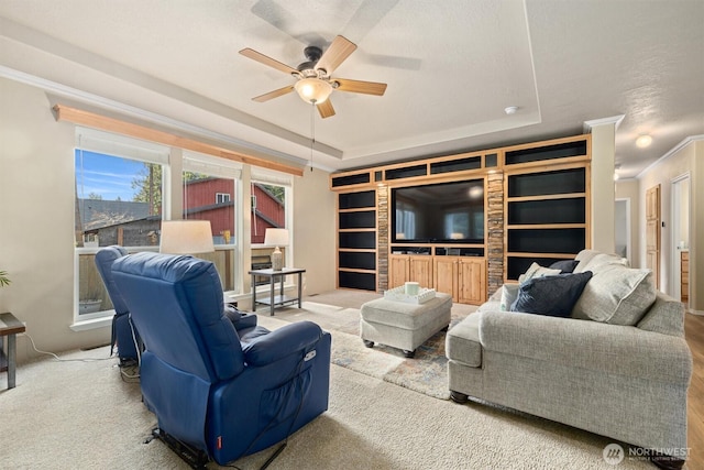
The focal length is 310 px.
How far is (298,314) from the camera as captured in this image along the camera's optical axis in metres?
4.27

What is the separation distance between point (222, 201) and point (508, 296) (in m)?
3.75

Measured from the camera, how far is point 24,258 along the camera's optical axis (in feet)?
8.80

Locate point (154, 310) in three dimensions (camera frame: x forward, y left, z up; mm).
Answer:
(1366, 858, -330)

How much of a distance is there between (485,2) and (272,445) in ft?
9.30

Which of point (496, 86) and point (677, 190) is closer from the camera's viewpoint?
point (496, 86)

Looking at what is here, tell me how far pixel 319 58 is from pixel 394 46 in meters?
0.59

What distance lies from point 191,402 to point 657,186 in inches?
302

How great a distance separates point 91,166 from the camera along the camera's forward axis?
3215 millimetres

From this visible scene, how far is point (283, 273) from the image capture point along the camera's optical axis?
430cm

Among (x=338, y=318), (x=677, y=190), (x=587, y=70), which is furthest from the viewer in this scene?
(x=677, y=190)

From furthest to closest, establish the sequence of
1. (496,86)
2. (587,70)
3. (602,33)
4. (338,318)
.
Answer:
(338,318) > (496,86) > (587,70) > (602,33)

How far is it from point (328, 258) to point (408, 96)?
3.57 m

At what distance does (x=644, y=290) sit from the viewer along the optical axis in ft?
5.42

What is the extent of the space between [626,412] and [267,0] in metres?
3.03

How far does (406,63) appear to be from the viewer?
2684 millimetres

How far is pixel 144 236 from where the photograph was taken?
11.7ft

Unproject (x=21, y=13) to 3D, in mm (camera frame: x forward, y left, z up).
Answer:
(2072, 2179, 1458)

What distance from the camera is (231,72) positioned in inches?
111

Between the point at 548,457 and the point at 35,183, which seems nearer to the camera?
the point at 548,457

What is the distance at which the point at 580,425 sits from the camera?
164cm

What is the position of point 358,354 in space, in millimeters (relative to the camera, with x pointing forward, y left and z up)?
(2814, -54, -1074)
